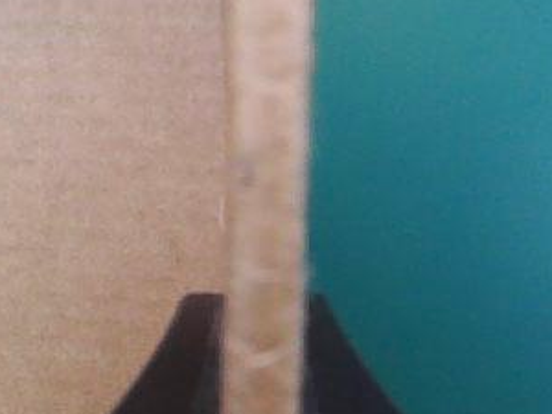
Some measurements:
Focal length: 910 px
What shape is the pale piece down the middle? It is a long, narrow, straight vertical strip.
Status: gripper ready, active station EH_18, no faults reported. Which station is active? Station EH_18.
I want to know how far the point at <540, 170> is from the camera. approx. 394mm
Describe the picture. A blurry close-up shows the edge of a sheet of cardboard running up the middle, with a plain brown face on the left, a teal surface on the right and dark gripper fingers at the bottom.
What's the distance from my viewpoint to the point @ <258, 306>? approx. 77mm
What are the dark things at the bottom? They look like the gripper's fingers.
